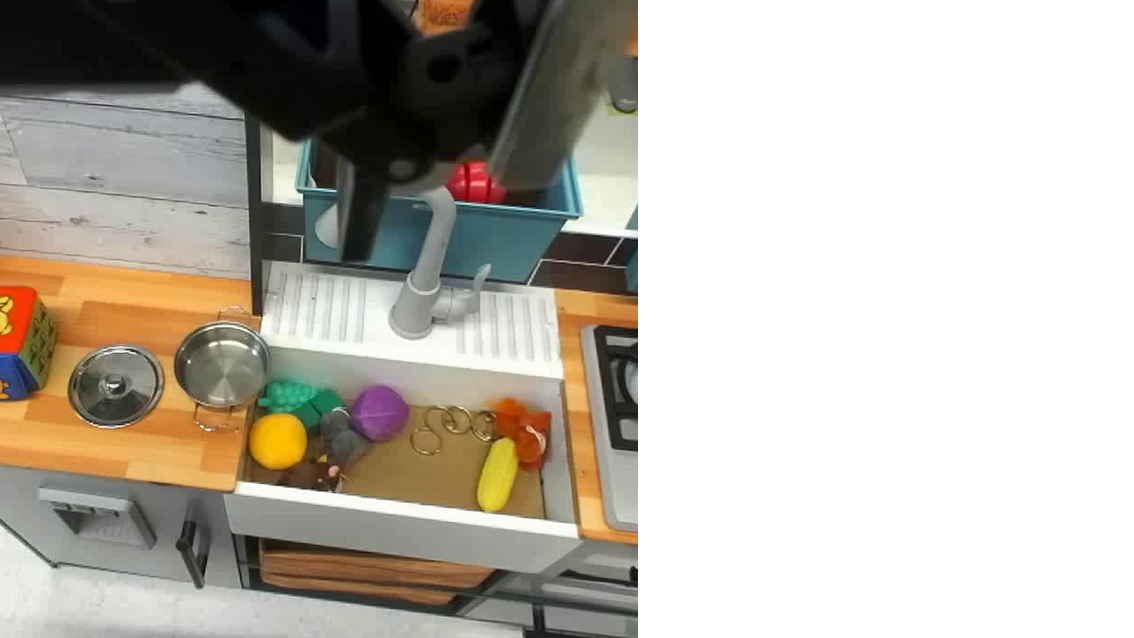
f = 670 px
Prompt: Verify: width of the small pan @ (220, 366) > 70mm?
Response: yes

